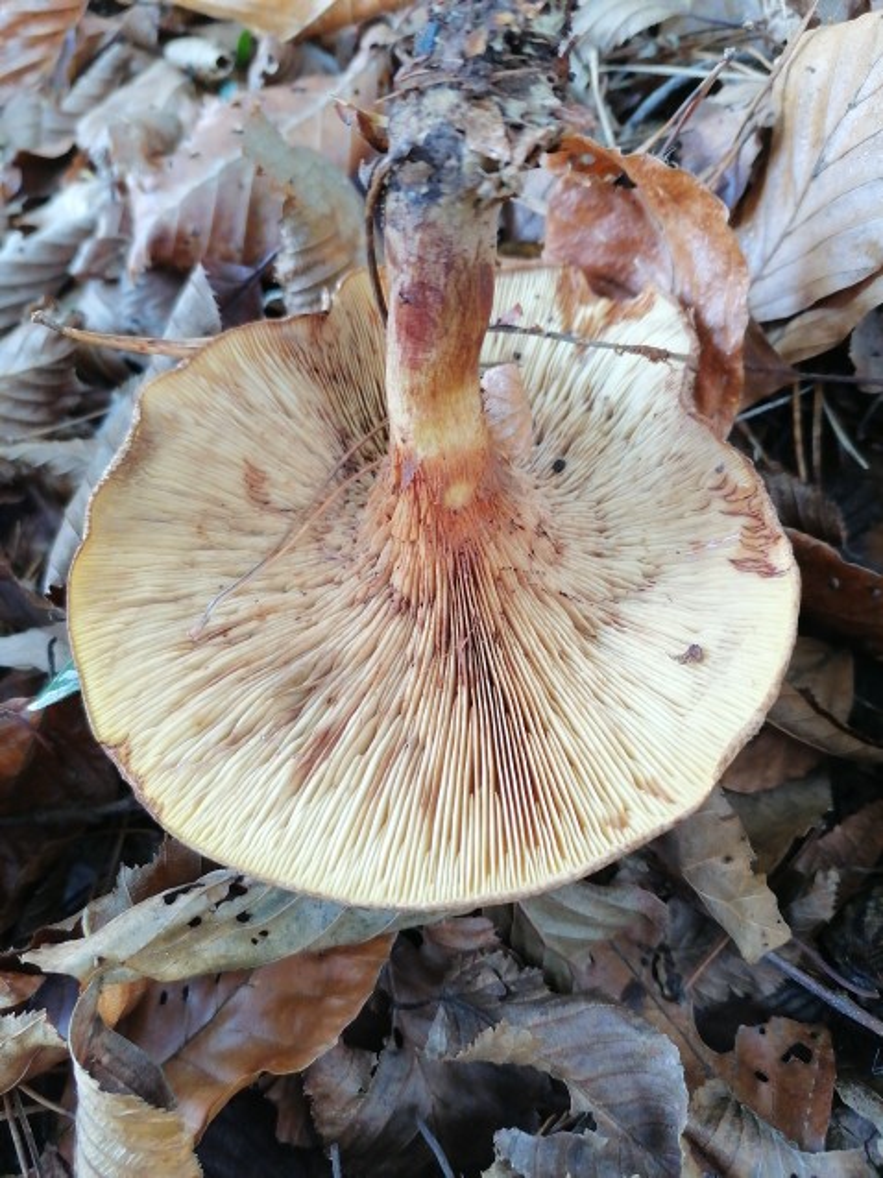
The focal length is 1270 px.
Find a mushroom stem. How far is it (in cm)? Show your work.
Location: (438, 336)
Edges: (438, 200), (449, 506)
Size in pixels = √((449 − 438)² + (506 − 200)²) = 306 px
True size ≈ 4.7 cm
Depth = focal length × true size / size in pixels = 1270 × 4.7 / 306 = 19.5 cm
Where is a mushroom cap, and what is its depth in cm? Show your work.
Location: (431, 612)
Edges: (76, 645), (797, 578)
Size in pixels = √((797 − 76)² + (645 − 578)²) = 724 px
True size ≈ 12.0 cm
Depth = focal length × true size / size in pixels = 1270 × 12.0 / 724 = 21.0 cm
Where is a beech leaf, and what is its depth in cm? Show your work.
Location: (213, 933)
Edges: (24, 955), (423, 914)
Size in pixels = √((423 − 24)² + (955 − 914)²) = 401 px
True size ≈ 7.0 cm
Depth = focal length × true size / size in pixels = 1270 × 7.0 / 401 = 22.2 cm
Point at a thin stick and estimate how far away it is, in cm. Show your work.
Location: (124, 340)
Edges: (32, 322), (196, 351)
Size in pixels = √((196 − 32)² + (351 − 322)²) = 167 px
True size ≈ 3.1 cm
Depth = focal length × true size / size in pixels = 1270 × 3.1 / 167 = 23.6 cm
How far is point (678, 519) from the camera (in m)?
0.226
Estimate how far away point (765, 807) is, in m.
0.251
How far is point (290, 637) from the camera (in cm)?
21.3
